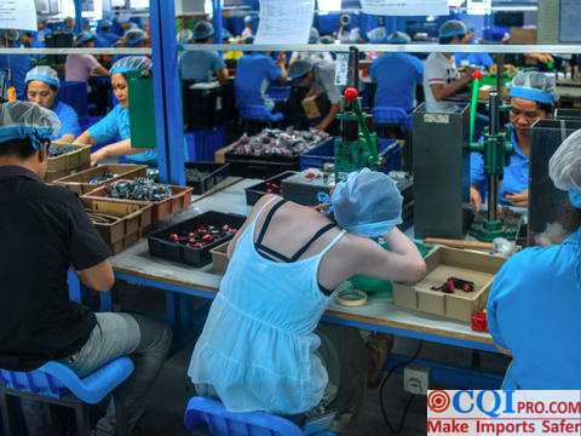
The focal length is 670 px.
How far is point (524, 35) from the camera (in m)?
7.754
